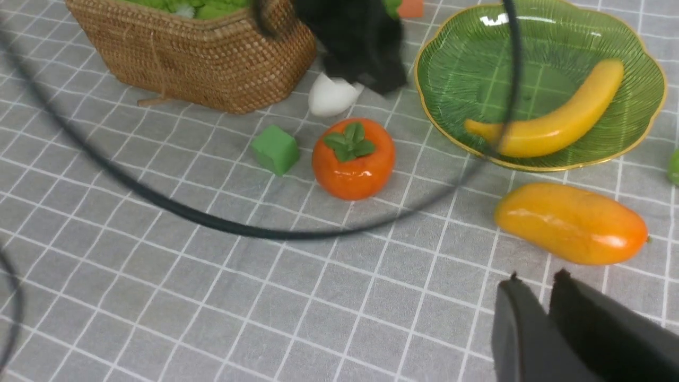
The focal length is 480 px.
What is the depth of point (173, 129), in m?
0.582
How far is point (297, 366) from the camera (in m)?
0.415
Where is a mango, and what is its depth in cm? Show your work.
Location: (572, 223)
Edges: (558, 256), (586, 190)
Span in pixels = √((586 - 558)² + (256 - 190)²) = 72 px
Actual span ≈ 6.1 cm
Depth = focal length × actual span / span in pixels = 480 × 6.1 / 72 = 40.7 cm
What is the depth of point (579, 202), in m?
0.408
